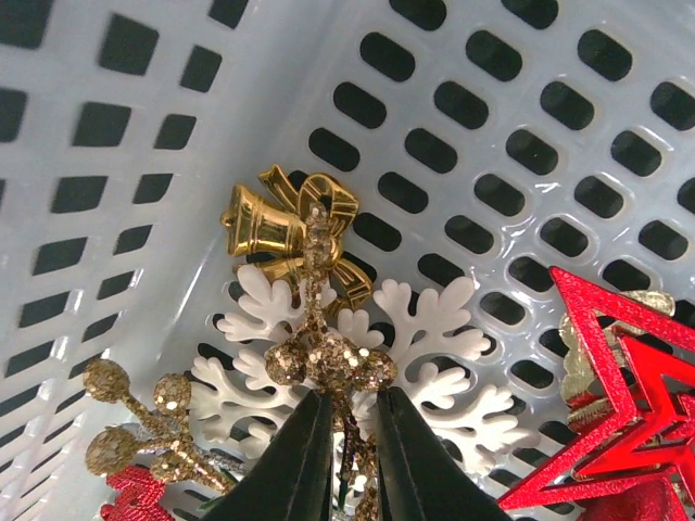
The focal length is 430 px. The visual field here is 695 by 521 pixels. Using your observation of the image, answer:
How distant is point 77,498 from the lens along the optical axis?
12.0 cm

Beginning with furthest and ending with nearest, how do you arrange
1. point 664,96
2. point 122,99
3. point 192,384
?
point 192,384 → point 664,96 → point 122,99

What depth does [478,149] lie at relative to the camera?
8.1 cm

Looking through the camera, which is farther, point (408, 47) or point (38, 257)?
point (408, 47)

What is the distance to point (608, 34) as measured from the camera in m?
0.072

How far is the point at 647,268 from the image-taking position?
0.275ft

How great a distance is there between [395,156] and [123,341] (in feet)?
0.221

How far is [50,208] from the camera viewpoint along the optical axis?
0.053 metres

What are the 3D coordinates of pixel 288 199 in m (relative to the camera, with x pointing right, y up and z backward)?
(-0.011, 0.012, -0.084)

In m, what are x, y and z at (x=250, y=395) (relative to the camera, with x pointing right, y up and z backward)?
(-0.022, -0.032, -0.101)

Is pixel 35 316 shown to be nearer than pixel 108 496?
Yes

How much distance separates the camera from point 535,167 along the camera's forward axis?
81 millimetres

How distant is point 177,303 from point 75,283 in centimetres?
3.1

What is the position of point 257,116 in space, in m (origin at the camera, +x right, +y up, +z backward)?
(-0.015, 0.026, -0.077)

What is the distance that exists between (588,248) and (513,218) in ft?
0.053

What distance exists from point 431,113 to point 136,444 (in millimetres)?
84

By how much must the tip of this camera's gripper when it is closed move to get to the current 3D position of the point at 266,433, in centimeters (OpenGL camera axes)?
(-2.2, -0.9, -0.9)

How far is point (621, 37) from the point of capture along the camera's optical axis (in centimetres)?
7.2

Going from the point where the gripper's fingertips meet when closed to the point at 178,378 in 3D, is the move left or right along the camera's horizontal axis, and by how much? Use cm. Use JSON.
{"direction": "left", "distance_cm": 3.9}

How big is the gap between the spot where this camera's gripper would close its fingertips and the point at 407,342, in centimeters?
2.0

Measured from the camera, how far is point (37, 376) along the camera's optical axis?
0.233 ft

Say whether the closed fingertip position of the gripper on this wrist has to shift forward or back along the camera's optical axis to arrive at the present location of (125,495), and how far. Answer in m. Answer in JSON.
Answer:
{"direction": "forward", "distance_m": 0.021}

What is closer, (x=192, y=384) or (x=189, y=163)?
(x=189, y=163)

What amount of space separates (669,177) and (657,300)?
0.024 metres

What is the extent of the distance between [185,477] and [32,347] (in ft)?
0.153

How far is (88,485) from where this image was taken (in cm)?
11.9

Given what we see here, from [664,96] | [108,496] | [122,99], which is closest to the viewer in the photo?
[122,99]
